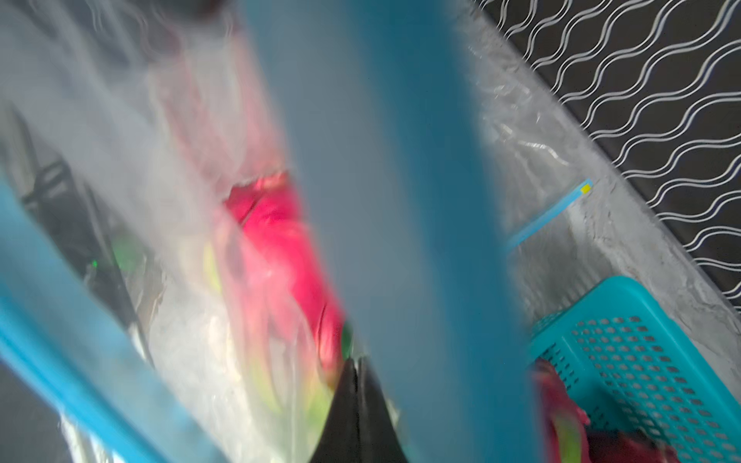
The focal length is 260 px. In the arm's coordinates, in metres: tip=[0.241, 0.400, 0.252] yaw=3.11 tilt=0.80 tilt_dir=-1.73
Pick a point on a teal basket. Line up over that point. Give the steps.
Teal basket: pixel (636, 375)
Spot straight below the gripper: (335, 338)
Error right in the picture: about 0.339 m
Error up in the picture: about -0.031 m
Picture right, in the arm's axes = (cos(yaw), sin(yaw)) = (cos(3.11), sin(3.11)) = (-1.000, 0.032)
Picture up, in the arm's axes = (-sin(yaw), cos(yaw)) = (-0.032, -1.000)
Move = error right * picture right + error up * picture up = 0.339 * (-1.000, 0.032) + (-0.031) * (-0.032, -1.000) = (-0.338, 0.042) m
Goal = tip + move = (0.241, 0.400) + (-0.338, 0.042) = (-0.097, 0.442) m
Length of the move = sqrt((-0.338)^2 + 0.042^2) = 0.341 m
Lined up before the move (within 0.02 m)? 0.341 >= 0.02, so no
